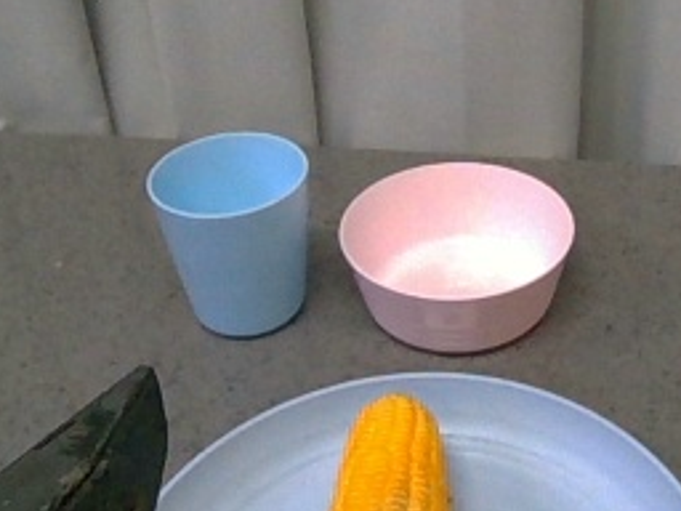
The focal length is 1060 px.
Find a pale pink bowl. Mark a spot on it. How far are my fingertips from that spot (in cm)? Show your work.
Where the fingertips would meet: pixel (576, 394), depth ≈ 10.0 cm
Pale pink bowl: pixel (453, 248), depth ≈ 58.7 cm
Forward = object depth − fingertip depth = 58.7 − 10.0 = 48.7 cm
Right of the fingertips ≈ -3.0 cm
Down from the fingertips ≈ 2.8 cm
Straight-line distance = √(forward² + right² + down²) = √(48.7² + (-3.0)² + 2.8²) = 48.9 cm
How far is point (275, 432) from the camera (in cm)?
44.3
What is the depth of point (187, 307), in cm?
55.6
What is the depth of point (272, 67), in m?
0.671
